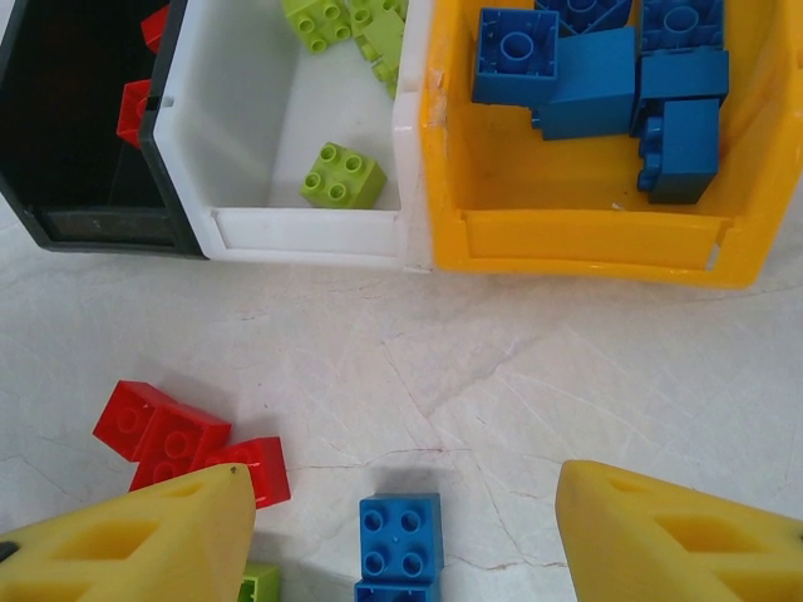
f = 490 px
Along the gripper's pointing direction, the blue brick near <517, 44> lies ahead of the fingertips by 6.2 in.
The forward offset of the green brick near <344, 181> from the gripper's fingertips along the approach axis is 7.1 in.
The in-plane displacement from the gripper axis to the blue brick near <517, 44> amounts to 1.9 in to the right and 3.1 in up.
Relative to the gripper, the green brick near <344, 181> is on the left.
